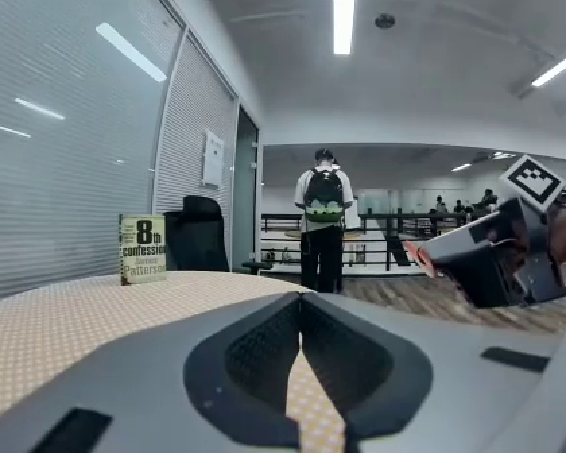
**I want to know how far the book seen at (144, 248) is from the camera. (in m)**
0.68m

**The spot at (325, 104) from the book seen at (144, 248), distance, in m?**
3.16m

**I'm trying to figure out if the spot at (430, 143) or the spot at (186, 144) is closer to the camera. Which?**
The spot at (186, 144)

**Which one's nearer, the spot at (186, 167) or the spot at (360, 128)?**
The spot at (186, 167)

**Estimate the camera's range to the spot at (421, 127). (in m)**
2.63m

**Answer this for the image: the spot at (283, 35) closer to the camera than the spot at (325, 104)? Return a boolean.**
True

